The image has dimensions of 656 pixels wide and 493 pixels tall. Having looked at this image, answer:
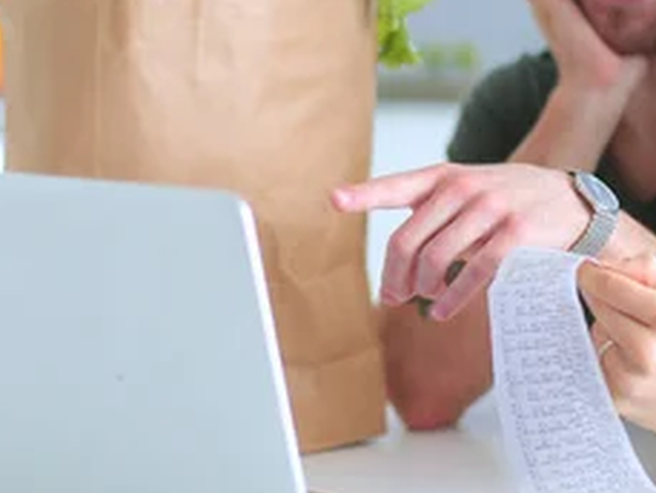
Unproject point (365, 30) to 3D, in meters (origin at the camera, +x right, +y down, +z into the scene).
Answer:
(0.03, -0.16, 1.58)

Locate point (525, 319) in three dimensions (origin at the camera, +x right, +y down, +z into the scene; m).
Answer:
(0.11, 0.04, 1.20)

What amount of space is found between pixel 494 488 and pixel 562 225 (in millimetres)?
202

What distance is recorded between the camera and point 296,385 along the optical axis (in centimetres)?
157

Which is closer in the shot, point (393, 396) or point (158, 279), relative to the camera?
point (158, 279)

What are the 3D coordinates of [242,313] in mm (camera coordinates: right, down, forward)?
(-40, 32, 1018)

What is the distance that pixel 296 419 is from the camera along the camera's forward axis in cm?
156

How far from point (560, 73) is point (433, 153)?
86.9 inches

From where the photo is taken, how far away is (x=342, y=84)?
1547 mm

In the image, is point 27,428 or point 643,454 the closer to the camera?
point 27,428

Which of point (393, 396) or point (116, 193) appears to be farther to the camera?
point (393, 396)

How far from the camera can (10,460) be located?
122 cm

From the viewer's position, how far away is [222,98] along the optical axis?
1.49 m

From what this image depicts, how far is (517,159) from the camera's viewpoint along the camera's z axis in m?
2.08

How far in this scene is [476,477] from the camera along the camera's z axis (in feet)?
4.94

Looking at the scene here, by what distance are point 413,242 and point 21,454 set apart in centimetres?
33

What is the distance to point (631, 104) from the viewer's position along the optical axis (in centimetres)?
217

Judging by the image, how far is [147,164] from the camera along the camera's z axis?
1475mm

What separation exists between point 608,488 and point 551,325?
103 millimetres

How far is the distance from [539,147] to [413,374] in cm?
46

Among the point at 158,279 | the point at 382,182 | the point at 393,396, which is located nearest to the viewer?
the point at 158,279

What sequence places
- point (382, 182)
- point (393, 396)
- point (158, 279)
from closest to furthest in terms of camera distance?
point (158, 279)
point (382, 182)
point (393, 396)

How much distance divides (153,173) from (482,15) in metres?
3.11
